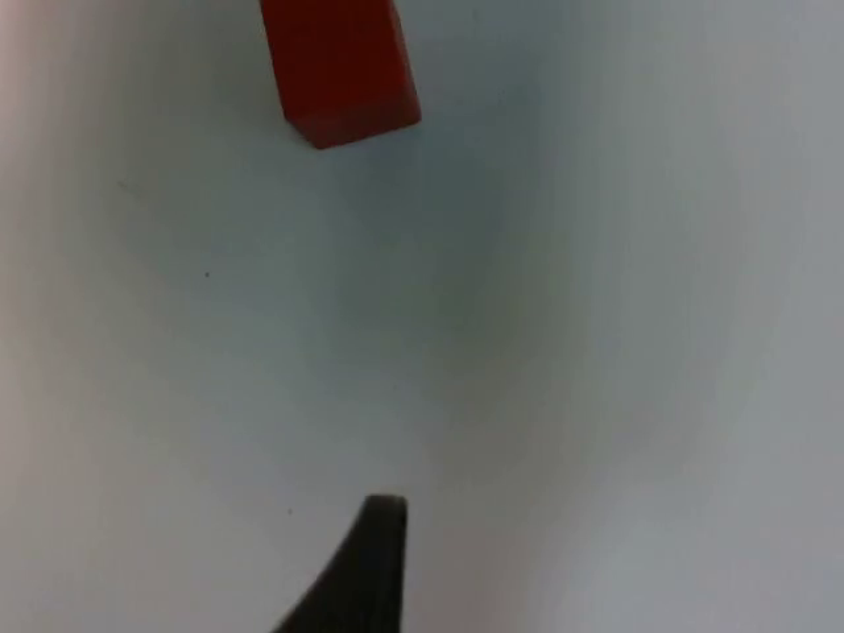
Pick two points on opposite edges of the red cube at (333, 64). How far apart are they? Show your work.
Real size ≈ 5.2 cm
Endpoints: (276, 78), (405, 48)
Size in the image = √((405 - 276)² + (78 - 48)²) = 132 px
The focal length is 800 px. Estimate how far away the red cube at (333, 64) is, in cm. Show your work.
Distance = focal length × real size / size in the image = 800 × 5.2 / 132 = 31.5 cm
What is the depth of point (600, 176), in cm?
34.8
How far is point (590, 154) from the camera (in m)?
0.349
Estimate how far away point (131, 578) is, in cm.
37.2
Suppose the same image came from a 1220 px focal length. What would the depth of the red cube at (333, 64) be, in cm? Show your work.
Distance = focal length × real size / size in the image = 1220 × 5.2 / 132 = 48.1 cm
